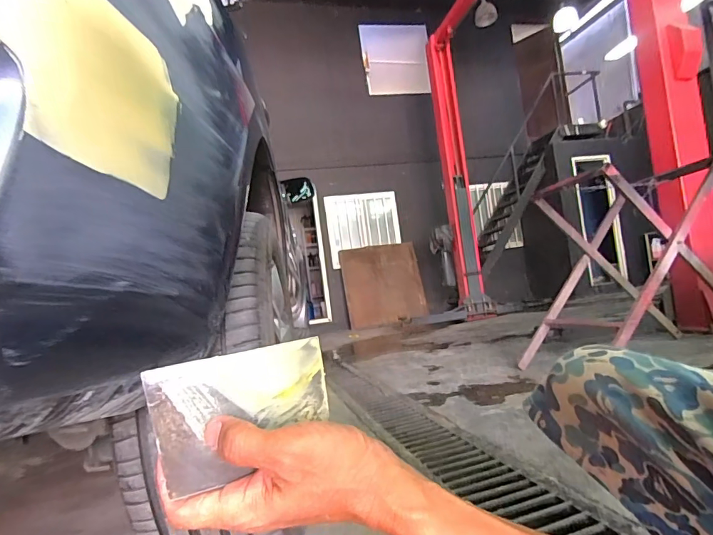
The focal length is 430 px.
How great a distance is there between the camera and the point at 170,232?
0.431 metres

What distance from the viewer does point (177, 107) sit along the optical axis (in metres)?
0.446

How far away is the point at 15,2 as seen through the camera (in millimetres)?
265

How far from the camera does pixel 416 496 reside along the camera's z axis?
0.246m

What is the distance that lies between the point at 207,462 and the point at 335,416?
1707 millimetres

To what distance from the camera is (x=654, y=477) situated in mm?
420

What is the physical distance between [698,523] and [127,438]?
704 mm

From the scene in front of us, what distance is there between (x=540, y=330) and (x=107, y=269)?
96.47 inches

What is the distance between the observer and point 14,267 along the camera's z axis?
0.898ft

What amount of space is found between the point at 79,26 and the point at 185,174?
17.1 centimetres

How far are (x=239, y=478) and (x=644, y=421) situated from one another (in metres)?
0.406

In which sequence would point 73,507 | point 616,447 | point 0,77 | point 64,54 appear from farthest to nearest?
point 73,507, point 616,447, point 64,54, point 0,77

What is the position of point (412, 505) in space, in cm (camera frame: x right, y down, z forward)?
(3.2, 13.7, 24.2)

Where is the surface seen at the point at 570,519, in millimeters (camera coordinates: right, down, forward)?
(470, 555, 918)

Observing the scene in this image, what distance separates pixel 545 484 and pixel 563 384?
30.56 inches

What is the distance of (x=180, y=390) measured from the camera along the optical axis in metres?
0.287

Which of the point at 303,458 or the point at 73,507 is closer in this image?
the point at 303,458

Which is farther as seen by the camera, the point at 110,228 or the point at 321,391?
the point at 110,228

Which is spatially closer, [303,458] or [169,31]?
[303,458]

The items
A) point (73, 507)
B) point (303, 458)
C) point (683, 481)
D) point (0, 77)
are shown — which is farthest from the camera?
point (73, 507)

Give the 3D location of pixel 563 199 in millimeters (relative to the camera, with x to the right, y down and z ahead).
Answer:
(1108, -361, 2281)

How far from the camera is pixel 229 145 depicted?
589mm

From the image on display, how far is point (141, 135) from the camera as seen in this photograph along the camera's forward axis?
0.382 meters
